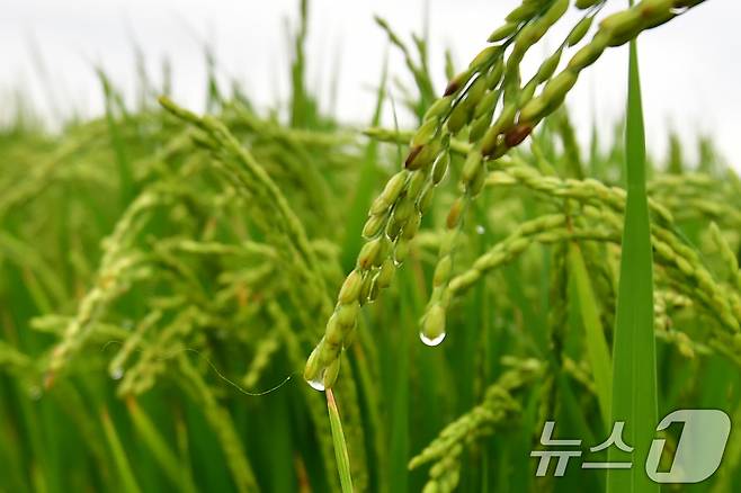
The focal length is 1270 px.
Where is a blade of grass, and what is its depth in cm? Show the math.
Position in the image: (591, 331)
Edges: (573, 243), (607, 423)
Span in pixels = √((607 − 573)² + (423 − 243)²) = 183 px
Actual span ≈ 5.3 cm
Distance from the camera = focal length × actual span ÷ span in pixels = 1270 × 5.3 ÷ 183 = 36.8 cm
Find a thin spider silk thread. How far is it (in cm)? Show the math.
Position in the image: (215, 369)
Edges: (103, 344), (283, 385)
Span in pixels = √((283 − 103)² + (385 − 344)²) = 185 px
Actual span ≈ 4.4 cm
Distance from the camera = focal length × actual span ÷ span in pixels = 1270 × 4.4 ÷ 185 = 30.2 cm
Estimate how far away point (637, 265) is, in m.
0.294
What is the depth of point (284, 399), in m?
0.506
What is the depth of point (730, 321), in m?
0.333
